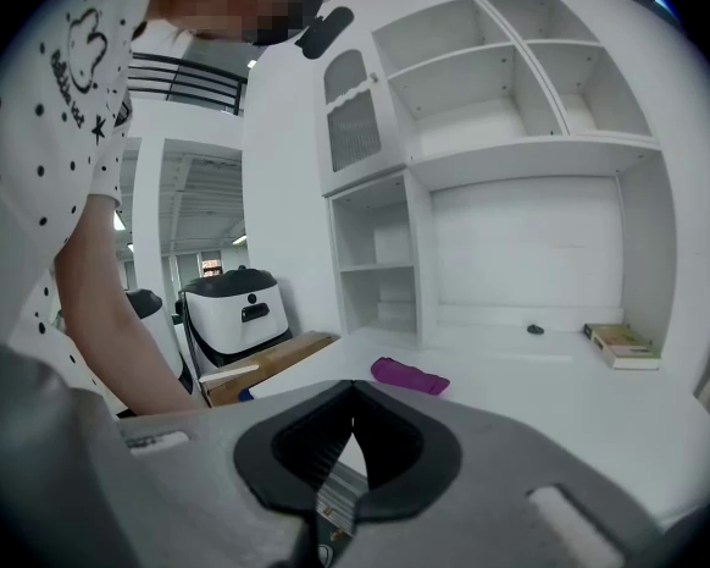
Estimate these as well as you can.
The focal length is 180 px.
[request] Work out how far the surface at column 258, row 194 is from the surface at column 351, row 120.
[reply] 46.8 inches
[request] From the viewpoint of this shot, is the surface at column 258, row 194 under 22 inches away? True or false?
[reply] False
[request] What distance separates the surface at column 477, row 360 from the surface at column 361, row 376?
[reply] 11.3 inches
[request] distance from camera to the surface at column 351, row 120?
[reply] 18.4 inches
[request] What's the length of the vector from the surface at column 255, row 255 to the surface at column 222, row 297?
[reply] 32.0 inches
